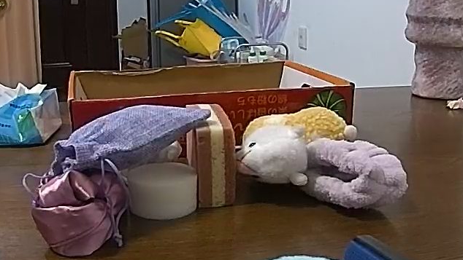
Drawing a vertical divider line midway between the lilac cloth pouch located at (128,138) and the lilac plush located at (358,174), which side of it is the lilac cloth pouch on, left or right? Format: JSON Answer: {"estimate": "left"}
If the lilac plush got shoved toward the lilac cloth pouch, would it move to the right from the camera's view? Format: JSON Answer: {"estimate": "no"}
